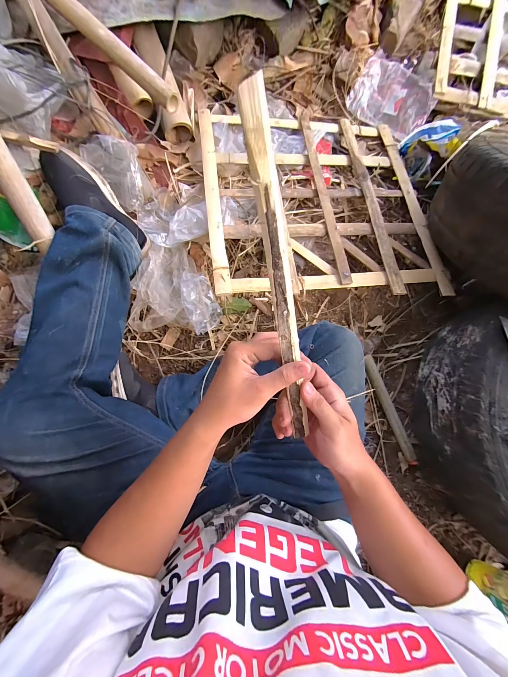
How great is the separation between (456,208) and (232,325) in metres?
0.508

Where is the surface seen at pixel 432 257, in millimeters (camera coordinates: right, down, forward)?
(406, -184, 585)

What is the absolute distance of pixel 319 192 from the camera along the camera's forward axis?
0.605 metres

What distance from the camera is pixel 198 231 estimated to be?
1.880 feet

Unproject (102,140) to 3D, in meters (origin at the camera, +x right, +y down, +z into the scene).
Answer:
(-0.332, -0.435, 0.564)

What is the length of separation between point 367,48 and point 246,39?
13.34 inches

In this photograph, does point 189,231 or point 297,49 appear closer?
point 189,231

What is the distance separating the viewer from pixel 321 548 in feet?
1.002

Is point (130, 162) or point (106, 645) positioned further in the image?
point (130, 162)

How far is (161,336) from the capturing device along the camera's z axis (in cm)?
60.9

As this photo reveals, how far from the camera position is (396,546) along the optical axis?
11.01 inches

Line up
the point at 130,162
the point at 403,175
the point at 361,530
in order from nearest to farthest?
the point at 361,530, the point at 130,162, the point at 403,175

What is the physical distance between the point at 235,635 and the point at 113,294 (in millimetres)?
520

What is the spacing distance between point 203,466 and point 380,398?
0.466 m

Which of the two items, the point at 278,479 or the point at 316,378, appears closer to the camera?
the point at 316,378

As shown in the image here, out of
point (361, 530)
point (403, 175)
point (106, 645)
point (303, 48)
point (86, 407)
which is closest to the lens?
point (106, 645)

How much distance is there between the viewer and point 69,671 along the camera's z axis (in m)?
0.173

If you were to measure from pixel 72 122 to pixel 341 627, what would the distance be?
3.246 feet

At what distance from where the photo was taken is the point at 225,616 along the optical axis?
0.206 m

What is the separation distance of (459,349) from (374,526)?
37.8 centimetres

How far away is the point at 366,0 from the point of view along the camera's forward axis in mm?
683

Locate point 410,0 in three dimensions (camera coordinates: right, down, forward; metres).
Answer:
(0.418, -0.907, 0.690)

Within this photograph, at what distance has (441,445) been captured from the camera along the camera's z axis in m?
0.488
